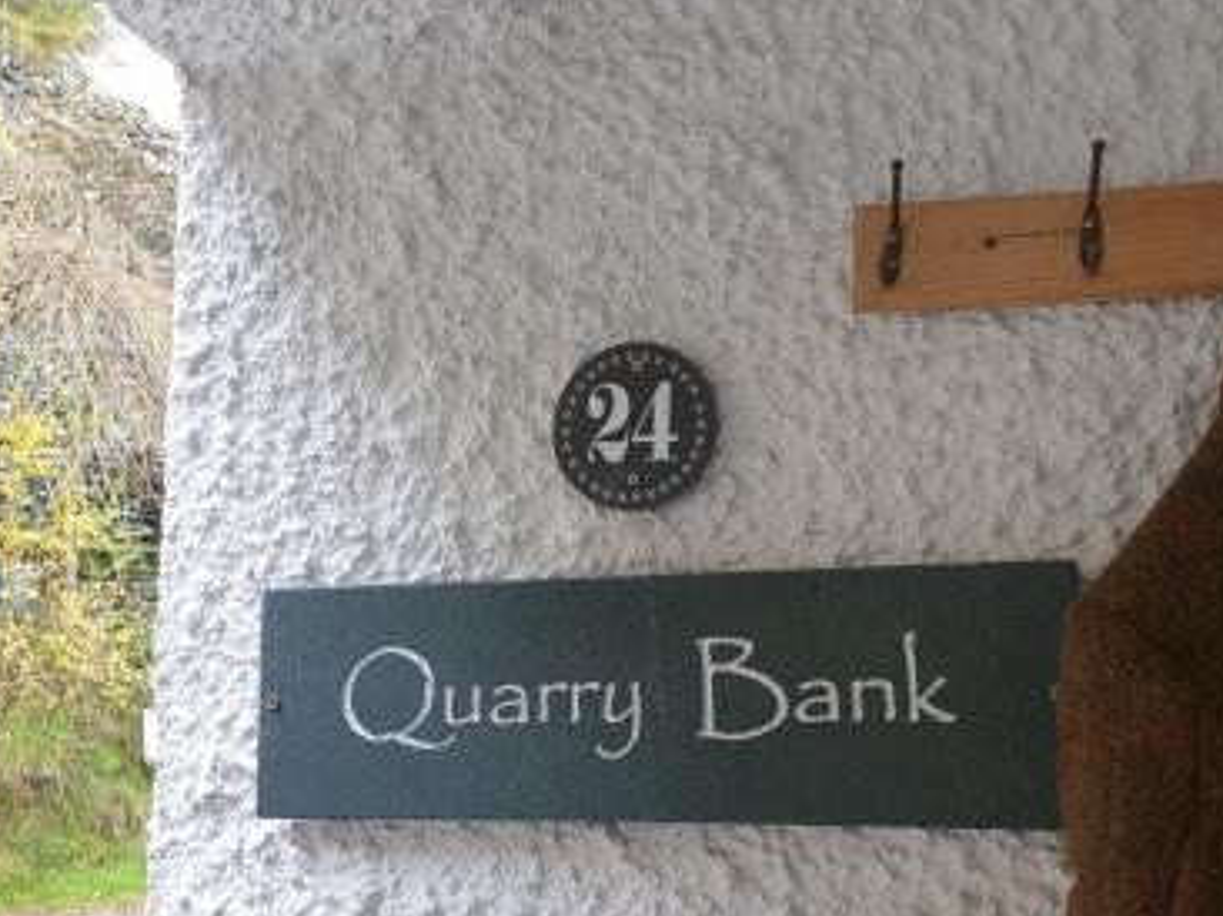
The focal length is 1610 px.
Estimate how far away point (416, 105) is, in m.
1.094
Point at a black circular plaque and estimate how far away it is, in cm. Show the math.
Pixel: (636, 426)
Opposite edges: (586, 493), (683, 356)
Size in the image = sqrt((683 - 586)^2 + (493 - 356)^2) = 168 px
Real size ≈ 10.6 cm
Depth = focal length * real size / size in the image = 1610 * 10.6 / 168 = 101.6 cm
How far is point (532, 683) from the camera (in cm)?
101.0
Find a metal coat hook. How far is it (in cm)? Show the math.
Pixel: (1094, 215)
Opposite edges: (1091, 275), (1097, 138)
Size in the image = sqrt((1097 - 1091)^2 + (275 - 138)^2) = 137 px
Real size ≈ 8.1 cm
Depth = focal length * real size / size in the image = 1610 * 8.1 / 137 = 95.2 cm
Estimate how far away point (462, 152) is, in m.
1.084
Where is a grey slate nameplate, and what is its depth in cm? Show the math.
Pixel: (673, 697)
Opposite edges: (265, 710), (1047, 690)
Size in the image = sqrt((1047 - 265)^2 + (710 - 690)^2) = 782 px
Real size ≈ 47.6 cm
Depth = focal length * real size / size in the image = 1610 * 47.6 / 782 = 98.0 cm
